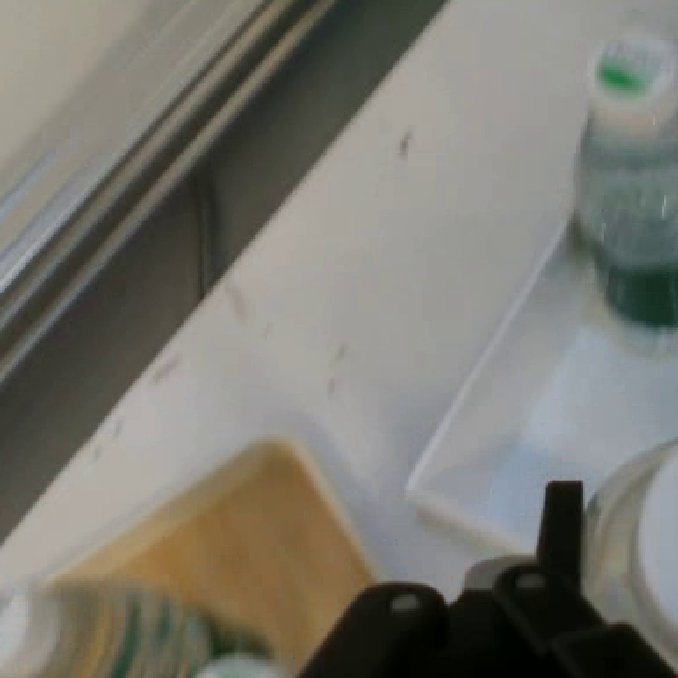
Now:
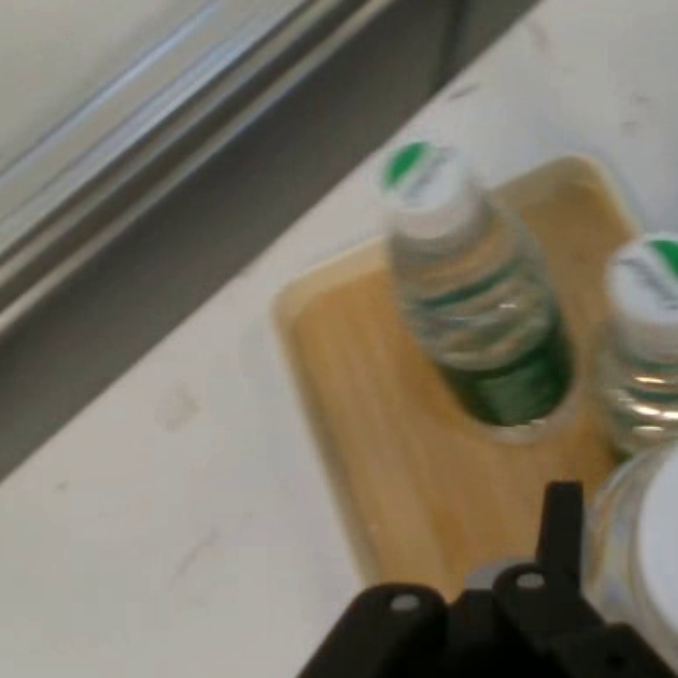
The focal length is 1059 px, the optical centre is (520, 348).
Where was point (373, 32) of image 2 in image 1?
[104, 282]
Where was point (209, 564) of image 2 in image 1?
out of view
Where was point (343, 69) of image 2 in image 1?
[82, 323]
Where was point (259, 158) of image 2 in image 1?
[3, 436]
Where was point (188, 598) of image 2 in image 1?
out of view
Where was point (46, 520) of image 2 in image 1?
out of view
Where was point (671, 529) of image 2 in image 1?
moved
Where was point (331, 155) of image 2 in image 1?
[93, 403]
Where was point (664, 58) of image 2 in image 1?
[360, 305]
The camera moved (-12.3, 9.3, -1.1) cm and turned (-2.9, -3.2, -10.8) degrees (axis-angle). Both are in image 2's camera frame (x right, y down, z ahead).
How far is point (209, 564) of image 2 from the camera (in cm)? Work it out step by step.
In image 1: out of view, so can't triangulate
Depth by eye: about 51.2 cm
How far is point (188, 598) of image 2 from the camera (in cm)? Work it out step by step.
In image 1: out of view, so can't triangulate
Depth by eye: about 50.7 cm
